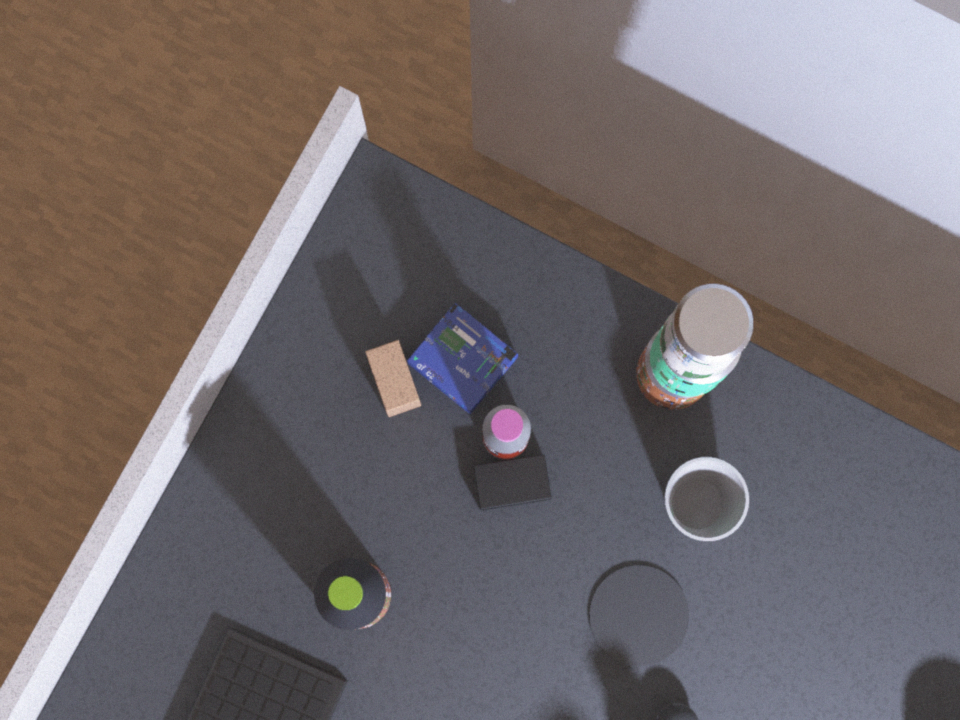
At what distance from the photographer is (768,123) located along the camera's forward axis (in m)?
2.03

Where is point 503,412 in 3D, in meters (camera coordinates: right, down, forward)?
(0.022, 0.050, 1.738)

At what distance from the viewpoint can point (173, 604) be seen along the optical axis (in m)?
1.84

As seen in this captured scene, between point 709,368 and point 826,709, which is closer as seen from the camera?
point 709,368

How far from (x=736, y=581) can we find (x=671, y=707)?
0.14m

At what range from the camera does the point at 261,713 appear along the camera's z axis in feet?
5.93

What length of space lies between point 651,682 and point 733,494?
20.5 cm

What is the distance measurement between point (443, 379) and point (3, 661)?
121.9cm

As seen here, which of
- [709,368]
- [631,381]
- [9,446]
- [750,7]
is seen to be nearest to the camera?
[709,368]

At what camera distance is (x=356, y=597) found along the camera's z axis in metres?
1.66

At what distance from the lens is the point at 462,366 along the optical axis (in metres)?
1.84

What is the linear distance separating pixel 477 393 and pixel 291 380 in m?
0.19

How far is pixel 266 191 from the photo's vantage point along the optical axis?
9.357ft

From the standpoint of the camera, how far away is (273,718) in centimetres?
180.4

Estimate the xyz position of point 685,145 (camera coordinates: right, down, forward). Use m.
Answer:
(0.254, -0.265, 2.270)

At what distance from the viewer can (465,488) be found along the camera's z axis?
1.85m

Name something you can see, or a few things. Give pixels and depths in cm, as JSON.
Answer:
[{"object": "bottle", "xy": [506, 432], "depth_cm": 173.5}, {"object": "can", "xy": [706, 331], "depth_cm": 152.6}]
